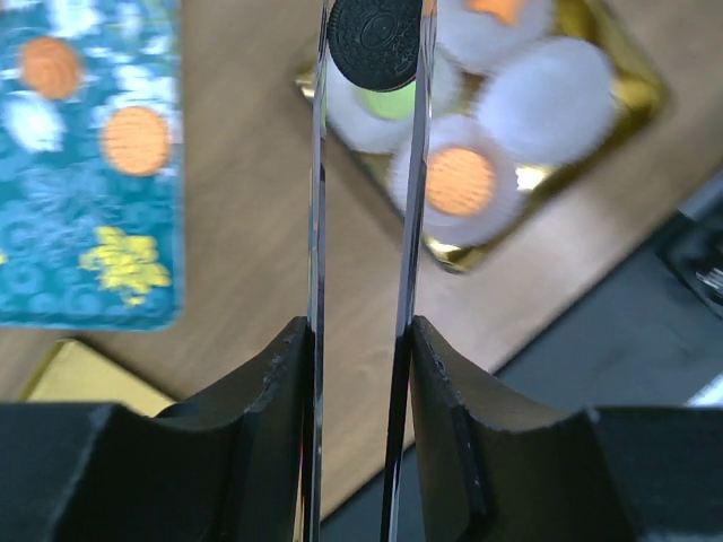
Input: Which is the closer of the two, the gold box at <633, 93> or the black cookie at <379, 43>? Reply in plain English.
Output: Pretty sure it's the black cookie.
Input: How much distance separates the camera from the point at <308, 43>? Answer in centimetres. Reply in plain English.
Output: 30.8 cm, roughly.
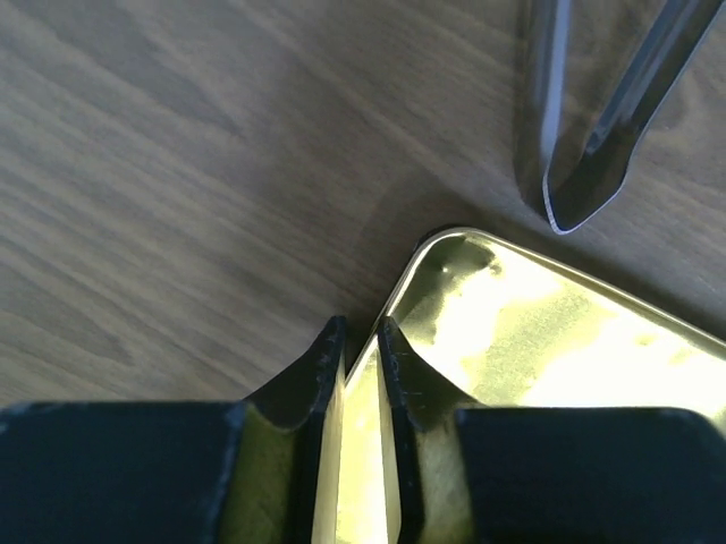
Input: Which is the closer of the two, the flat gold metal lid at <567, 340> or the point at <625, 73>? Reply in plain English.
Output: Pretty sure it's the point at <625, 73>.
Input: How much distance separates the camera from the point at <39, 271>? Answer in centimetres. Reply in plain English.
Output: 14.7 cm, roughly.
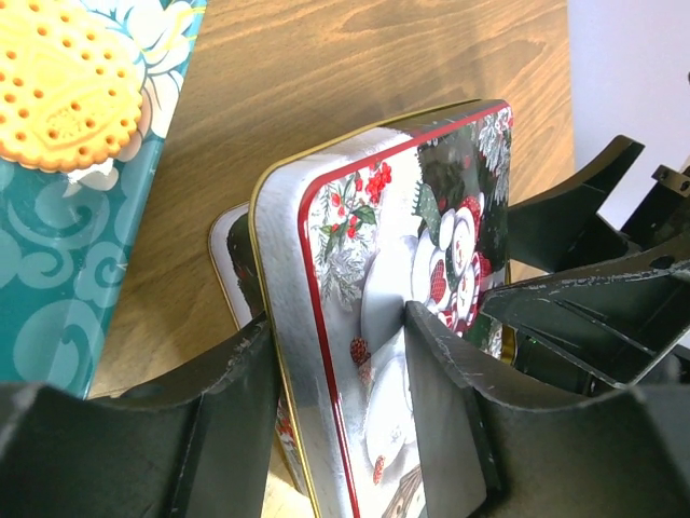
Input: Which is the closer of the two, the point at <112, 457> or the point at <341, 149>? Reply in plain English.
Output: Pretty sure it's the point at <112, 457>.
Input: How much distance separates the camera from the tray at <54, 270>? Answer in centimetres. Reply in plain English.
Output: 13.0 cm, roughly.
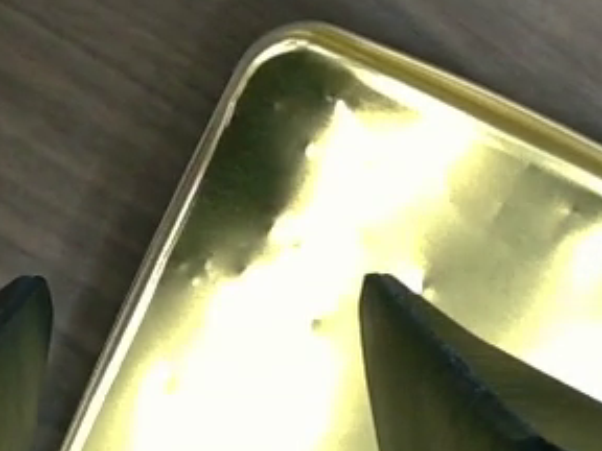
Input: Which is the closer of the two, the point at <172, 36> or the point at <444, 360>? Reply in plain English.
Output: Pretty sure it's the point at <444, 360>.
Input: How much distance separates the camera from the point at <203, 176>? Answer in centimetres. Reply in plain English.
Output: 17.4 cm, roughly.
